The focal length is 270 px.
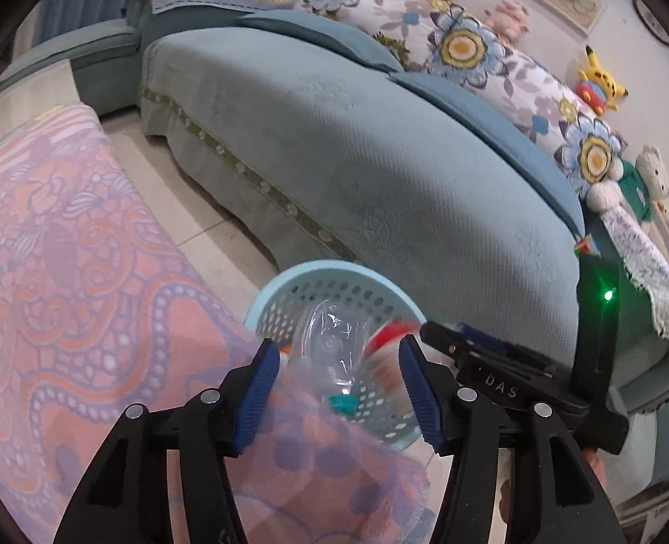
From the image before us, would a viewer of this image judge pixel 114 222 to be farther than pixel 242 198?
No

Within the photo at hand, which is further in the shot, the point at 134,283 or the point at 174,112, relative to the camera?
the point at 174,112

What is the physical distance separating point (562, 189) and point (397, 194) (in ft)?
1.733

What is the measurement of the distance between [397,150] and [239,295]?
1.435ft

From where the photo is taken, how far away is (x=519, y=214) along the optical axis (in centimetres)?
37.8

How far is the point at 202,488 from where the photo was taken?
4.1cm

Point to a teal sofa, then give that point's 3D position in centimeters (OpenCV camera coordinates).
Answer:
(384, 160), at (7.0, -15.7, 35.6)

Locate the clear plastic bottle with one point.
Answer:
[334, 341]

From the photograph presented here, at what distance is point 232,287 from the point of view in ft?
1.904

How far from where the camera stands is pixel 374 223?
0.419 m

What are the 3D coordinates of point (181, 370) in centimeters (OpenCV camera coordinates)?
(-6.9, 4.4, 10.2)

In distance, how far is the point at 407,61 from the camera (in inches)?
27.37

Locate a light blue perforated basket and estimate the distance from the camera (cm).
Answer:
(270, 292), 31.8 cm

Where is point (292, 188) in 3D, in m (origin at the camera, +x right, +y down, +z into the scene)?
(-0.076, -0.152, 0.475)

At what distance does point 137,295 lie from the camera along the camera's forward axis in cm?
11.2

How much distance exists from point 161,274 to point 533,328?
46.7cm

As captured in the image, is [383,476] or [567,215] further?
[567,215]

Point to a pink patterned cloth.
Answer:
(75,271)

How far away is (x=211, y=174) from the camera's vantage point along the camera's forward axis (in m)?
0.595

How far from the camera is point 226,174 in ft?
1.846

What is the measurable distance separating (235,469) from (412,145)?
0.420 metres
